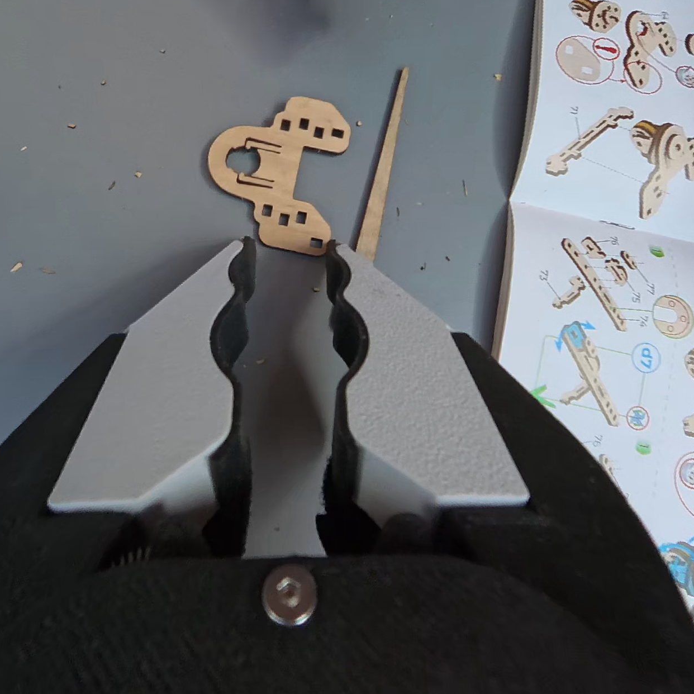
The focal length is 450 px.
The point at (23,404) lies at roughly 138mm from the camera.
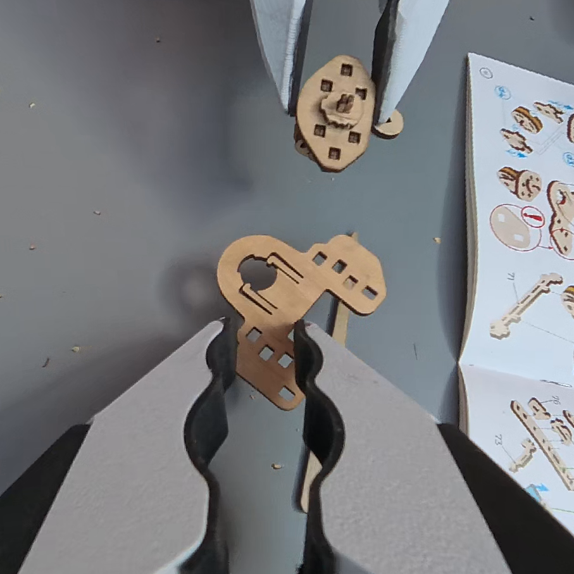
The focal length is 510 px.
The point at (104,506) lies at roughly 73mm from the camera.
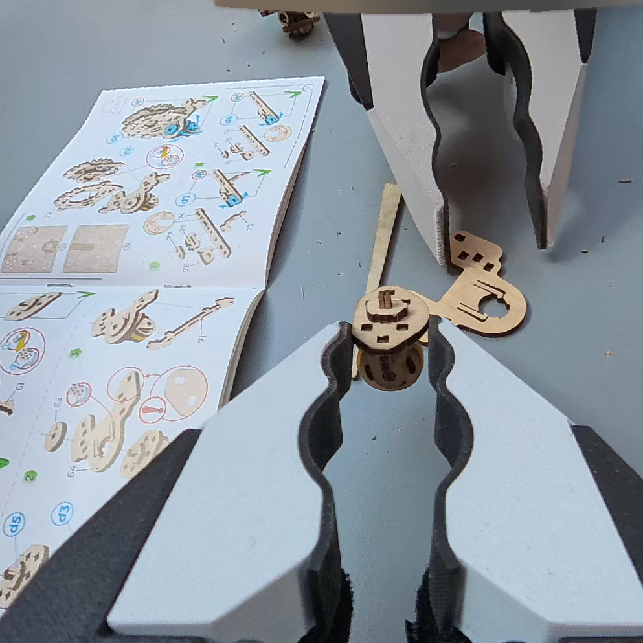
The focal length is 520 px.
The point at (160,142) lies at roughly 314mm from the camera.
